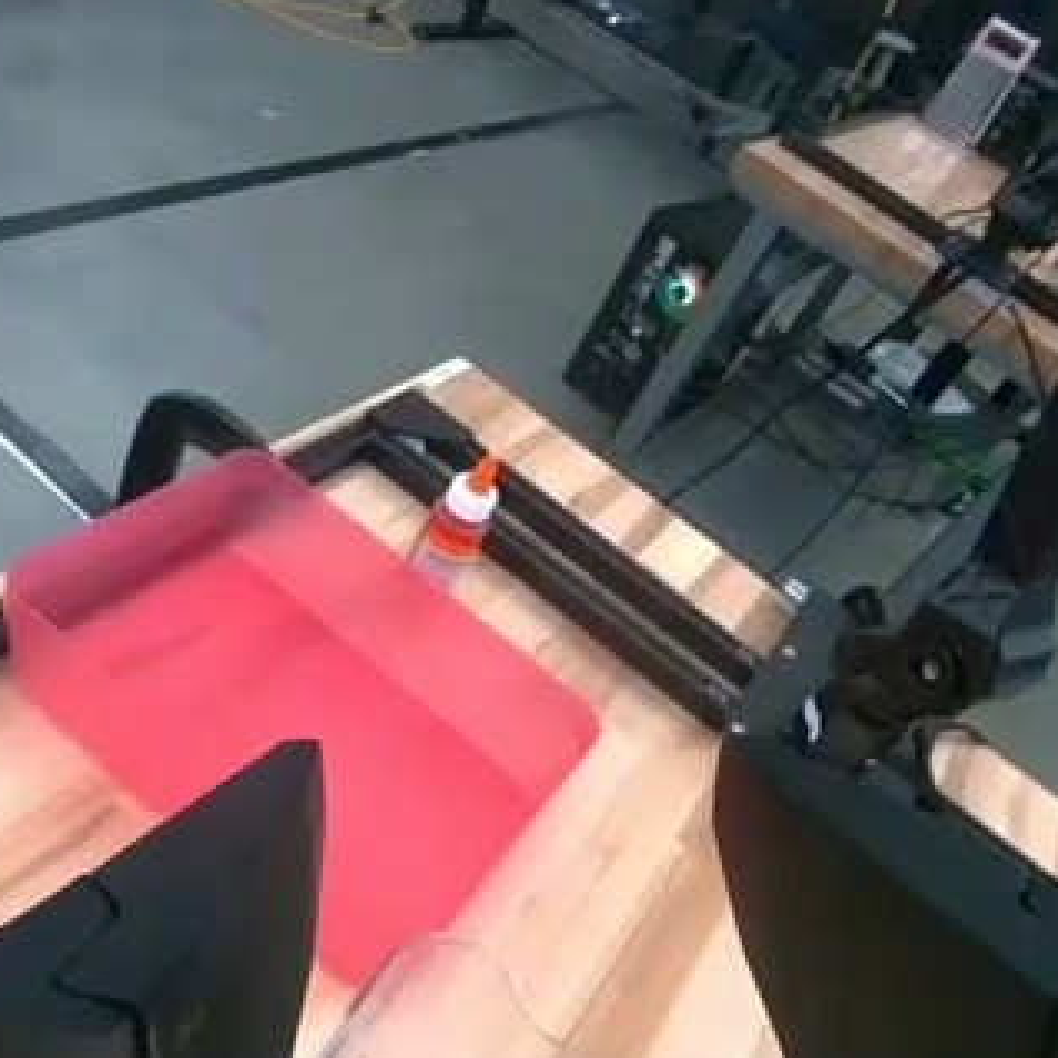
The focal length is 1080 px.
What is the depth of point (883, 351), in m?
2.84
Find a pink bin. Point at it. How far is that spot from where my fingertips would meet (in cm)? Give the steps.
Where the fingertips would meet: at (536, 785), depth ≈ 11.0 cm
Pink bin: at (301, 657), depth ≈ 60.8 cm
Ahead = object depth - fingertip depth = 60.8 - 11.0 = 49.8 cm
Right of the fingertips ≈ -8.6 cm
Down from the fingertips ≈ 1.5 cm
Straight-line distance = sqrt(ahead^2 + right^2 + down^2) = sqrt(49.8^2 + (-8.6)^2 + 1.5^2) = 50.6 cm
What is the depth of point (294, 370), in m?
2.44
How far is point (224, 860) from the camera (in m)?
0.08
